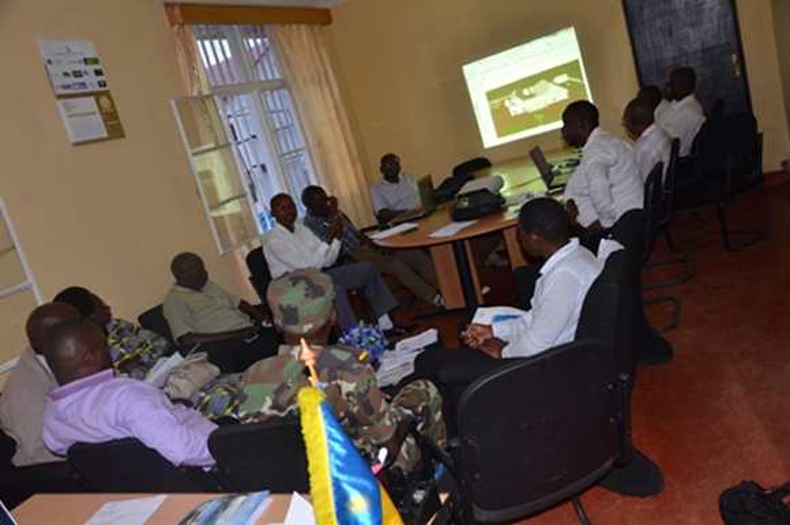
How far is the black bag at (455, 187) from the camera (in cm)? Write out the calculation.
Endpoints: (436, 204), (466, 175)
Physical size ~ 33.1 cm
Size in the image = sqrt((466 - 436)**2 + (204 - 175)**2) = 42 px
Focal length ~ 630 px
Depth = focal length * physical size / size in the image = 630 * 33.1 / 42 = 496.5 cm
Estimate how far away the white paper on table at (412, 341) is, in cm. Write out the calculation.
Endpoints: (391, 350), (438, 332)
Physical size ~ 22.1 cm
Size in the image = sqrt((438 - 391)**2 + (350 - 332)**2) = 50 px
Depth = focal length * physical size / size in the image = 630 * 22.1 / 50 = 278.5 cm
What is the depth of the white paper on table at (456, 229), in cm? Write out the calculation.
Endpoints: (430, 236), (476, 220)
Physical size ~ 29.9 cm
Size in the image = sqrt((476 - 430)**2 + (236 - 220)**2) = 49 px
Depth = focal length * physical size / size in the image = 630 * 29.9 / 49 = 384.4 cm
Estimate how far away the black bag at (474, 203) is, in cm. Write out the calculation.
Endpoints: (450, 210), (504, 198)
Physical size ~ 34.1 cm
Size in the image = sqrt((504 - 450)**2 + (210 - 198)**2) = 55 px
Depth = focal length * physical size / size in the image = 630 * 34.1 / 55 = 390.6 cm
